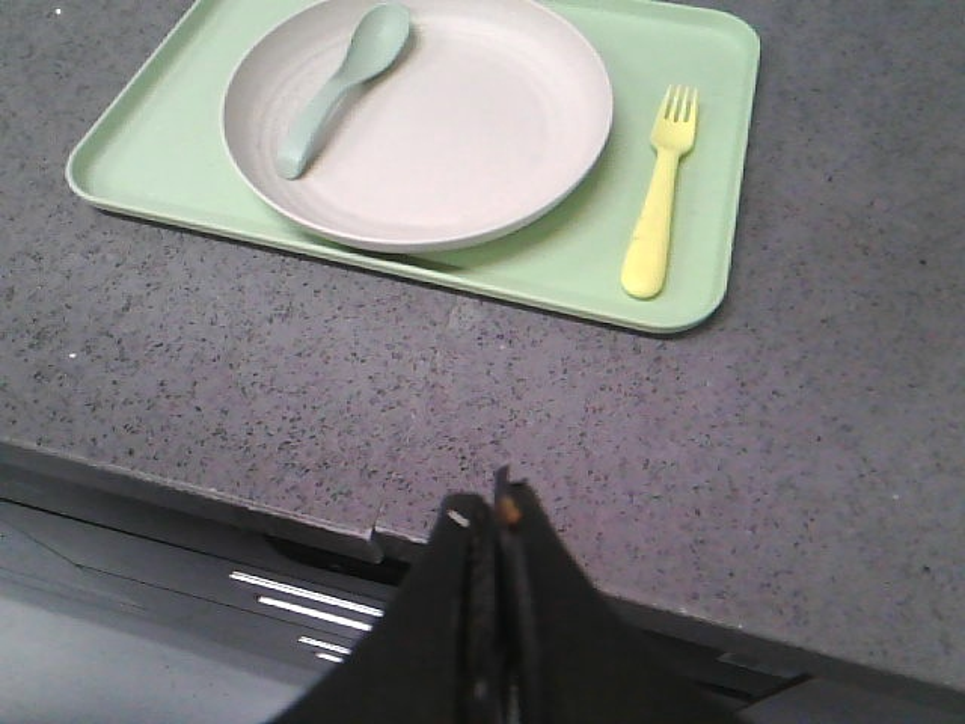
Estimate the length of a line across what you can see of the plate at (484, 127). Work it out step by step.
Physical size: about 21.8 cm
Opposite edges: (222, 126), (609, 126)
Size in pixels = 609 - 222 = 387 px
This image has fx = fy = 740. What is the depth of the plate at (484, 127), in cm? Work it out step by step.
Depth = focal length * physical size / size in pixels = 740 * 21.8 / 387 = 41.7 cm
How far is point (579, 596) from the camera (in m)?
0.082
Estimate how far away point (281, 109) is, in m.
0.458
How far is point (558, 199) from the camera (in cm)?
39.2
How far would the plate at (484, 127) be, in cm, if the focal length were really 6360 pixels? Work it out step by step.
Depth = focal length * physical size / size in pixels = 6360 * 21.8 / 387 = 358.3 cm
